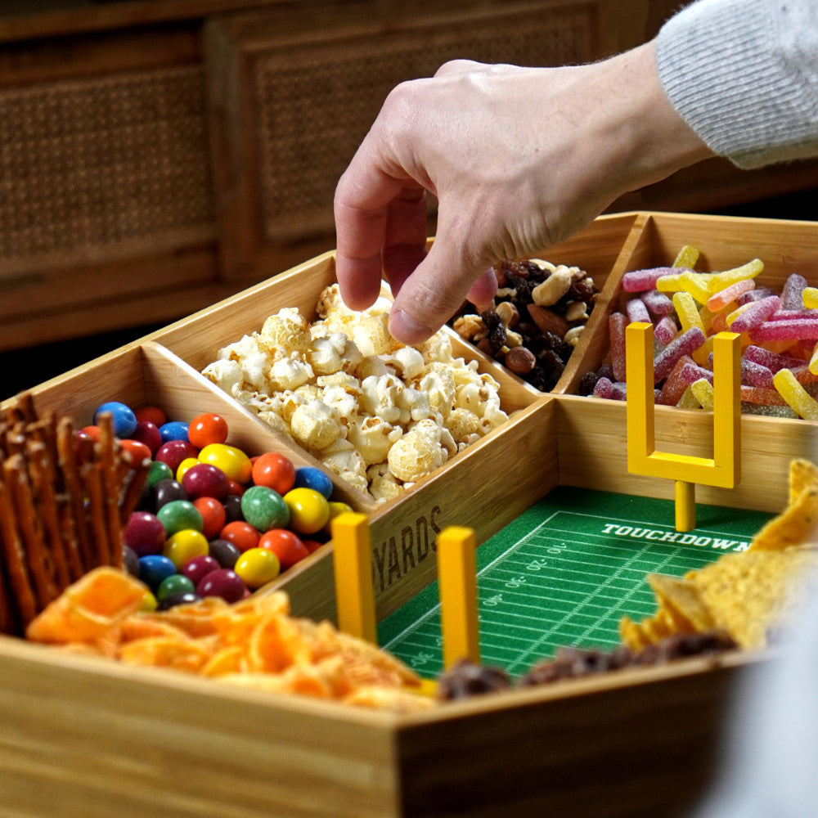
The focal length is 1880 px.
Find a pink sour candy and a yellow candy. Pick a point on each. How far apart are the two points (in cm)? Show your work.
Pink sour candy: pixel (647, 277), depth: about 91.3 cm
Yellow candy: pixel (737, 274), depth: about 89.3 cm
Gap in the image plane: about 4.0 cm
Depth gap = 91.3 - 89.3 = 2.0 cm
Total distance = sqrt(gap in the image plane^2 + depth gap^2) = sqrt(4.0^2 + 2.0^2) = 4.5 cm
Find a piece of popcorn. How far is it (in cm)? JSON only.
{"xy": [417, 451], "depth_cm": 76.0}
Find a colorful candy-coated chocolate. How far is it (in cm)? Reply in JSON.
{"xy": [264, 508], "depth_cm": 70.0}
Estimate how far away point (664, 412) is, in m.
0.80
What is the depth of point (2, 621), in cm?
56.8
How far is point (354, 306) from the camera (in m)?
0.81
